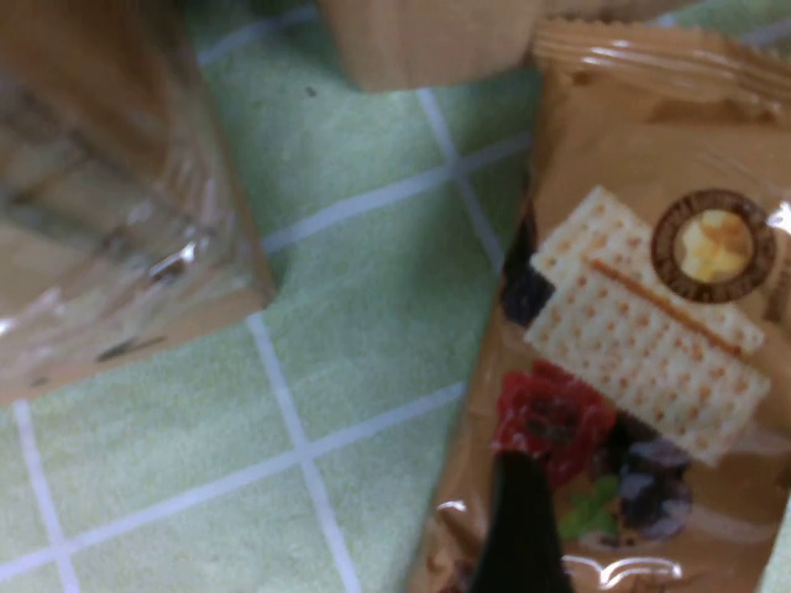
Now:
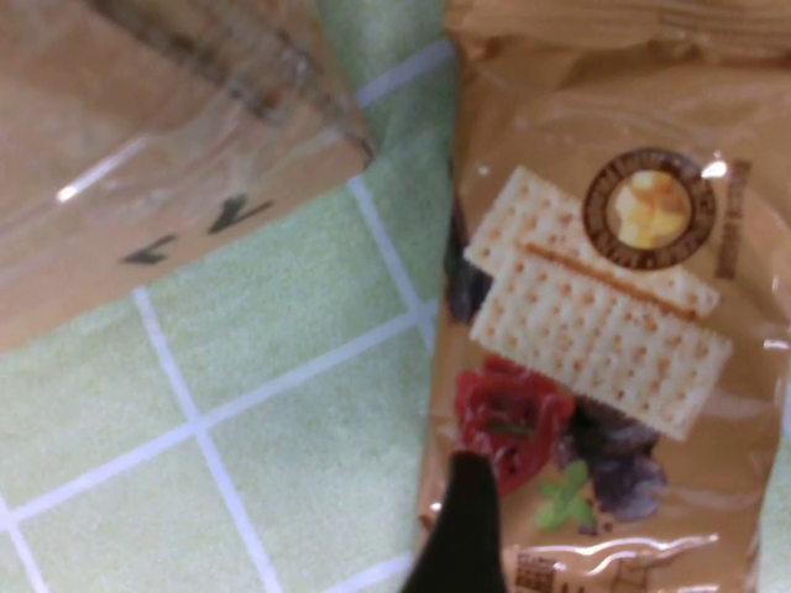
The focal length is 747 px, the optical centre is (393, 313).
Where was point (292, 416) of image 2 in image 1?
[161, 547]
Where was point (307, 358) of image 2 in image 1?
[184, 489]
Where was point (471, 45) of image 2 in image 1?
moved
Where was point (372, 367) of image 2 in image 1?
[249, 503]
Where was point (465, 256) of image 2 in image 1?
moved
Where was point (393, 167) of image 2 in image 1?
[292, 309]
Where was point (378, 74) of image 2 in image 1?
[287, 222]
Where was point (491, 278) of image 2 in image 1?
moved
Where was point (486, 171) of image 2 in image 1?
moved
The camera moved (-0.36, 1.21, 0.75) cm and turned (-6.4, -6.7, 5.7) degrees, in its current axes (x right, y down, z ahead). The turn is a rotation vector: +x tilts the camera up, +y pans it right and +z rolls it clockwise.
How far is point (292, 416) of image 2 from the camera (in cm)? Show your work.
Match in image 1: (161, 547)
Lens distortion: small
Without the rotation = (161, 547) rotated by (6.4, 6.7, -5.7) degrees = (278, 470)
Parallax in y = 470 - 416 = 54 px
Pixels from centre = 470 - 313 = 157 px
Depth = (focal length * move down - pixels from centre * move ahead) / parallax = (747 * 1.21 - 157 * 0.75) / 54 = (903.87 - 117.75) / 54 = 786.12 / 54 = 14.6 cm
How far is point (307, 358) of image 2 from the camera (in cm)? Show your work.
Match in image 1: (184, 489)
Lens distortion: small
Without the rotation = (184, 489) rotated by (6.4, 6.7, -5.7) degrees = (292, 414)
Parallax in y = 414 - 358 = 56 px
Pixels from centre = 414 - 313 = 101 px
Depth = (focal length * move down - pixels from centre * move ahead) / parallax = (747 * 1.21 - 101 * 0.75) / 56 = (903.87 - 75.75) / 56 = 828.12 / 56 = 14.8 cm
